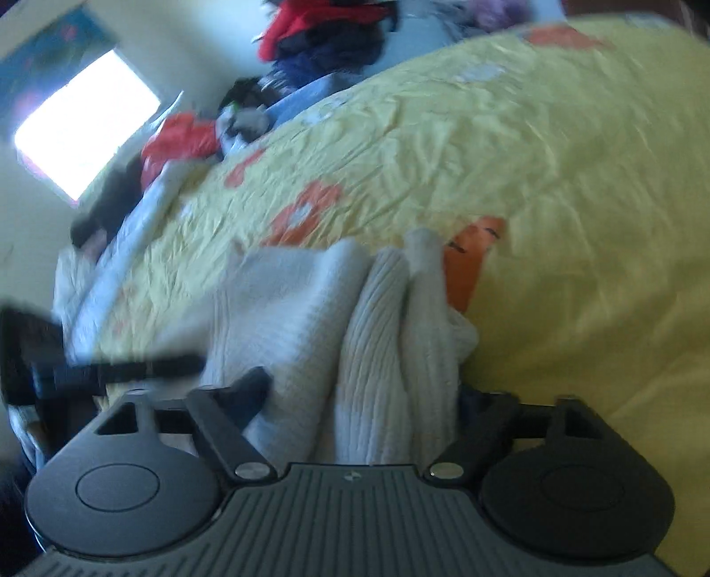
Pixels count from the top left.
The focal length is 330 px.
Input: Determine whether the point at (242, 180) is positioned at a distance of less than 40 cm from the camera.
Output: No
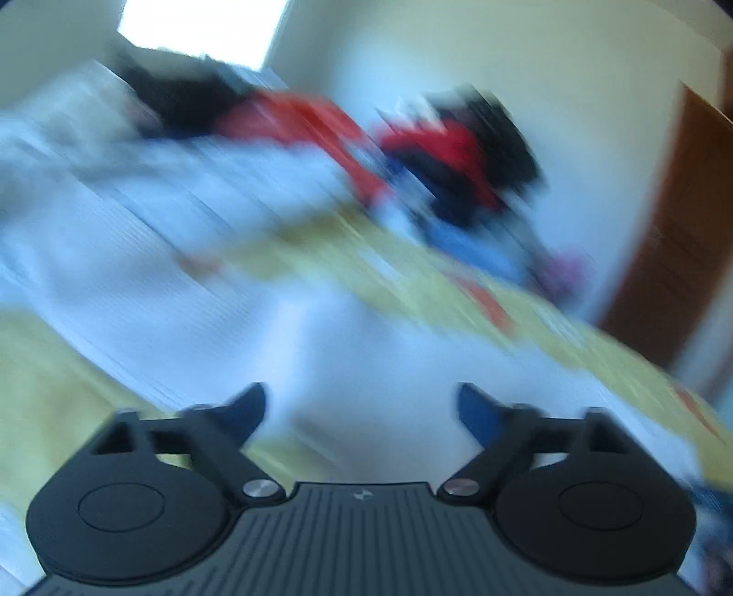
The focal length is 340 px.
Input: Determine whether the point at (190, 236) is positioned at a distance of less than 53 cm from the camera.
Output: Yes
